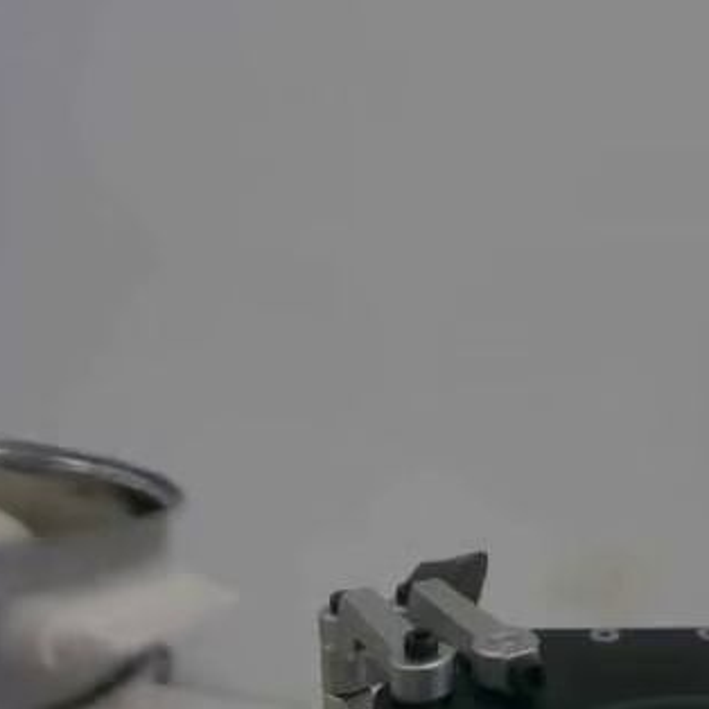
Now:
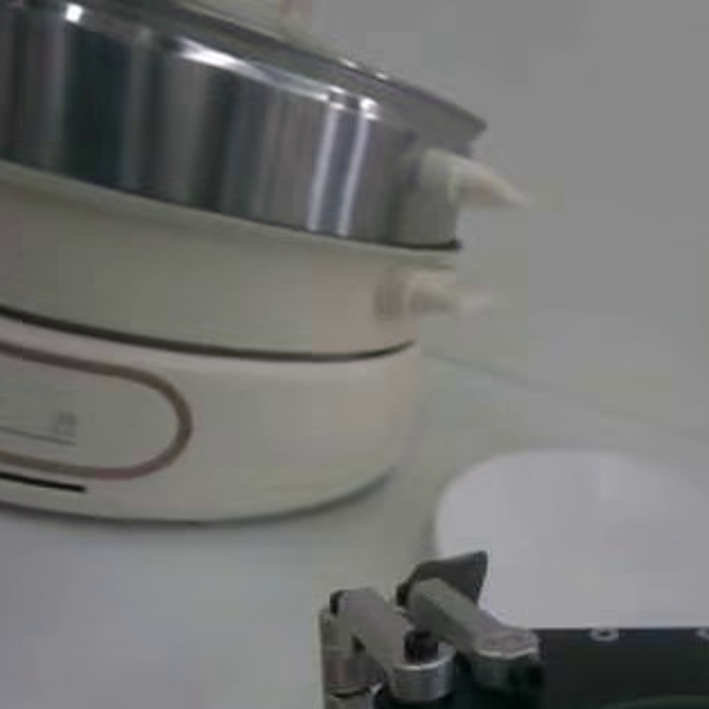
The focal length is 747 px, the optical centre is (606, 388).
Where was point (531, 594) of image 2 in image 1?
out of view
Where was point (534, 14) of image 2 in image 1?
[329, 311]
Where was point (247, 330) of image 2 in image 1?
out of view
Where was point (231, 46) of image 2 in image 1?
out of view
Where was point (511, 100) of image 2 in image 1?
[311, 401]
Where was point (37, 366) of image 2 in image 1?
out of view
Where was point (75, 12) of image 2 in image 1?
out of view
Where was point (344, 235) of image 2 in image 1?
out of view
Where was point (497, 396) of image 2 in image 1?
out of view
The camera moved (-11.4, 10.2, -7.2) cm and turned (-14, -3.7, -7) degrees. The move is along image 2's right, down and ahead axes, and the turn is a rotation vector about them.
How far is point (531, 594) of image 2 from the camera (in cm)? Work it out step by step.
Same point in image 1: out of view, so can't triangulate
Estimated depth ≈ 36.6 cm
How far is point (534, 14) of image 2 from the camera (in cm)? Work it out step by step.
Same point in image 1: (329, 311)
Lens distortion: small
With the camera's turn undone = (329, 311) rotated by (14, 3.7, 7) degrees = (391, 89)
Shift in x = 391 − 534 = -143 px
Pixels from centre = 391 − 606 = -215 px
Depth = (focal length × move right − pixels from centre × move ahead) / shift = (747 × (-11.4) − (-215) × (-7.2)) / (-143) = (-8515.8 − 1548) / (-143) = -10063.8 / (-143) = 70.4 cm
